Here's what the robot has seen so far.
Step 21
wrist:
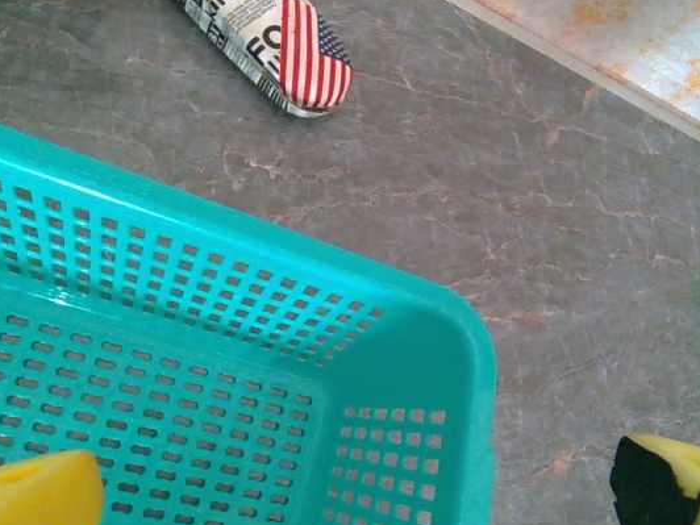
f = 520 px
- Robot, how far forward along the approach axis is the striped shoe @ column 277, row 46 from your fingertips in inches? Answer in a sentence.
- In the pointing direction, the distance still to close between the jaws and the striped shoe @ column 277, row 46 is 10.7in.
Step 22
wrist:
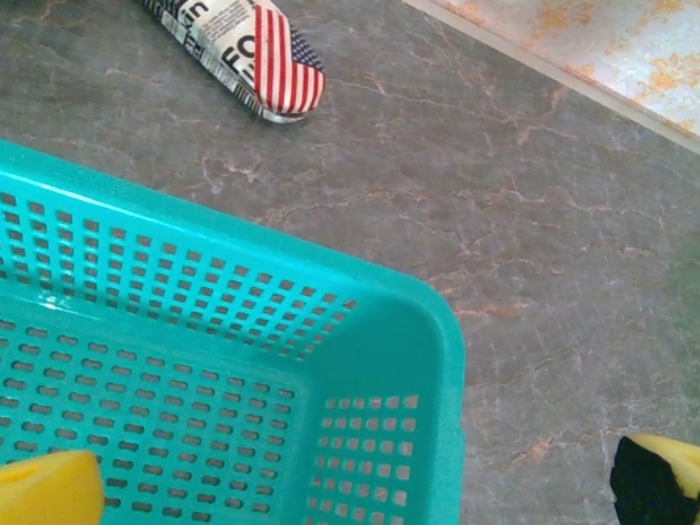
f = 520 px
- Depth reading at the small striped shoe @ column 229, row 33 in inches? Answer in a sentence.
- Along the camera's viewing axis, the small striped shoe @ column 229, row 33 is 12.8in out.
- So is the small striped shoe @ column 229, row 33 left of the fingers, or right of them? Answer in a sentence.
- Compared with the jaws, the small striped shoe @ column 229, row 33 is off to the left.
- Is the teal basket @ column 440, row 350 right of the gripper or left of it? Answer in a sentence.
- From the hand's current position, the teal basket @ column 440, row 350 is to the right.
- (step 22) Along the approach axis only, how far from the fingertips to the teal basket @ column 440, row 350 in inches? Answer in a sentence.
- In the gripper's forward direction, the gap from the tips to the teal basket @ column 440, row 350 measures 4.9in.
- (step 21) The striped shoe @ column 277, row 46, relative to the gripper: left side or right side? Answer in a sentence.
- The lateral correction needed for the striped shoe @ column 277, row 46 is to the left.
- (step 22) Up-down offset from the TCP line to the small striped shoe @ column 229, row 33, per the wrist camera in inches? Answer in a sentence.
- The TCP, moving up or down in the tool frame to center on the small striped shoe @ column 229, row 33, needs to go 2.6in up.
